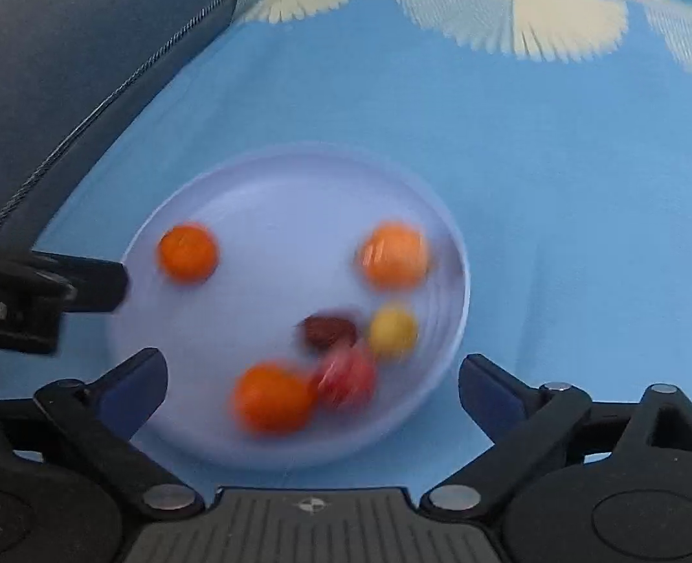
(1) For this photo, is the spot at (x=353, y=368) or the spot at (x=333, y=135) closer to the camera? Reply in plain English.
Solution: The spot at (x=353, y=368) sits closer.
(2) Which is at a greater distance from the camera, the spot at (x=544, y=147) or the spot at (x=162, y=295)? Reply in plain English.
Solution: the spot at (x=544, y=147)
(3) Is the spot at (x=192, y=91) nearer to the camera than the spot at (x=191, y=260), or the other way round? Reply in plain English.
Solution: The spot at (x=191, y=260) is in front.
(4) Guess how far the spot at (x=453, y=111) is from the lens. Reply in plain English.
Solution: Maybe 35.6 centimeters.
(5) Please give distance of the spot at (x=453, y=111) from the spot at (x=353, y=368). Reply in plain English.
Solution: Close to 23.0 centimeters.
